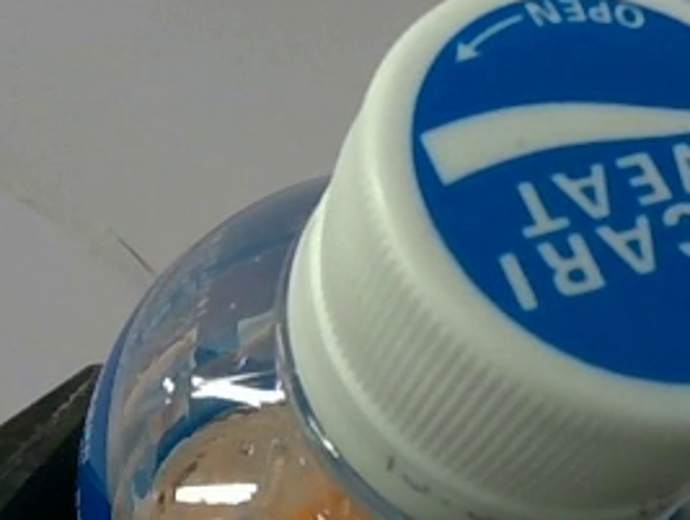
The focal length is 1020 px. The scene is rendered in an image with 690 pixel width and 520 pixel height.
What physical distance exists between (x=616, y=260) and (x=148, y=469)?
47mm

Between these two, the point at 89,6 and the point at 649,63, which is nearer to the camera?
the point at 649,63

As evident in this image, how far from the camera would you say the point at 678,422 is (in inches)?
2.27

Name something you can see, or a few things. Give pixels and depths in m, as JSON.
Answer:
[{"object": "blue-labelled bottle", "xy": [559, 301], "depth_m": 0.059}]

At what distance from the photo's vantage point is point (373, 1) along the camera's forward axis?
1.192ft

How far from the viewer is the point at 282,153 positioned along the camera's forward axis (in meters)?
0.48

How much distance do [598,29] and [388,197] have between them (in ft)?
0.07

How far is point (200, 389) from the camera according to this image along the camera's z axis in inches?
3.46

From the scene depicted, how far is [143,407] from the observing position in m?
0.09

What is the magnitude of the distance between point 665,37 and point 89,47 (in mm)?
428

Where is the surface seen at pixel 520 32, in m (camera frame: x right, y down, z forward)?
(0.012, -0.015, 0.069)

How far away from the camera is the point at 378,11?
36.7 cm

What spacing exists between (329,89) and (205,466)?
34.7 centimetres

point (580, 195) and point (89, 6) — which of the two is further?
point (89, 6)

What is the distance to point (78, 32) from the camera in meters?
0.46

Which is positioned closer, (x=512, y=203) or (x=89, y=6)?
(x=512, y=203)

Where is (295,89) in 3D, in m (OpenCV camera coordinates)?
(-0.021, -0.072, 0.431)

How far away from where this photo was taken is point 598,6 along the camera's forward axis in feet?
0.23
